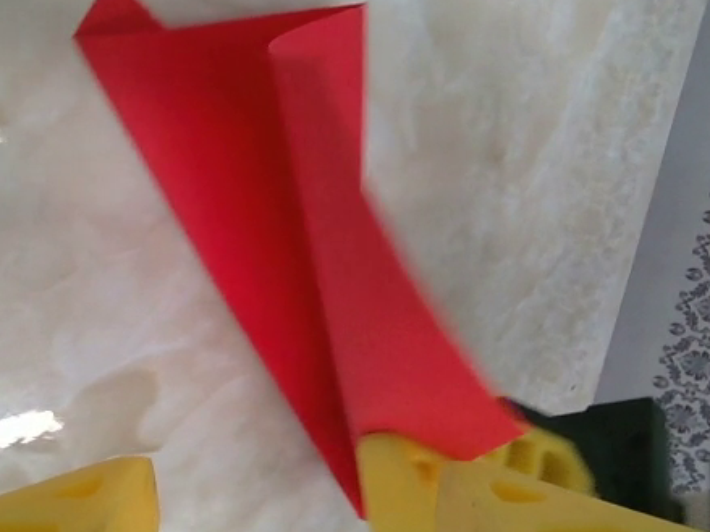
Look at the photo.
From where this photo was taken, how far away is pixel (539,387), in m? 0.473
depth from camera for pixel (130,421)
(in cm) 15.6
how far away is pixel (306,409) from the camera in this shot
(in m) 0.206
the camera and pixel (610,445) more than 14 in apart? no
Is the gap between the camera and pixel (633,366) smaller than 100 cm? yes
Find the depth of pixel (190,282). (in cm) 16.0
